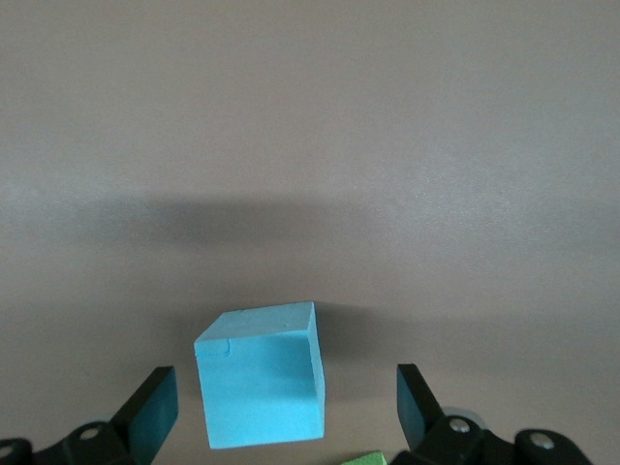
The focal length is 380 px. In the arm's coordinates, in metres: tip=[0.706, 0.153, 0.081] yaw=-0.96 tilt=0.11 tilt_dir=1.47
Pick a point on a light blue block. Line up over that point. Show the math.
Light blue block: at (263, 373)
Where the gripper would land: (293, 351)
Error right in the image ≈ -0.016 m
Error up in the image ≈ -0.011 m
Image right, in the arm's axes = (cos(yaw), sin(yaw)) = (cos(-0.96), sin(-0.96)) = (0.574, -0.819)
Image up, in the arm's axes = (-sin(yaw), cos(yaw)) = (0.819, 0.574)
Move = error right * image right + error up * image up = -0.016 * (0.574, -0.819) + (-0.011) * (0.819, 0.574) = (-0.018, 0.007) m
New position = tip + move = (0.706, 0.153) + (-0.018, 0.007) = (0.688, 0.160) m
Length of the move = sqrt((-0.018)^2 + 0.007^2) = 0.019 m
Lined up already (within 0.02 m)? 0.019 < 0.02, so yes
